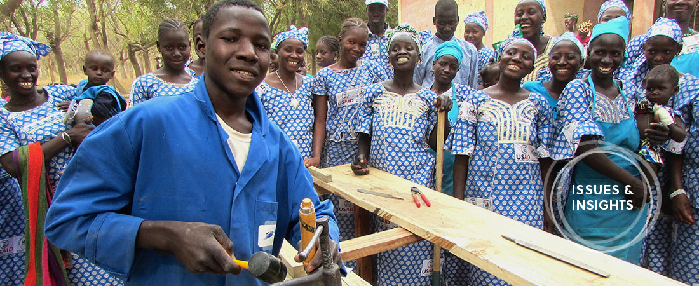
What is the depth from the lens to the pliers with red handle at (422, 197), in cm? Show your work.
Opposite edges: (414, 186), (427, 206)
Actual size parallel to the image plane ≈ 14.7 cm
Apparent size = √((427 − 414)² + (206 − 186)²) = 24 px
Focal length ≈ 390 px
Distance from the camera = focal length × actual size / apparent size = 390 × 14.7 / 24 = 238.9 cm
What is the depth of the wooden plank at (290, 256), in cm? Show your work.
Opposite edges: (284, 240), (297, 277)
Actual size parallel to the image plane ≈ 19.5 cm
Apparent size = √((297 − 284)² + (277 − 240)²) = 39 px
Distance from the camera = focal length × actual size / apparent size = 390 × 19.5 / 39 = 195.0 cm
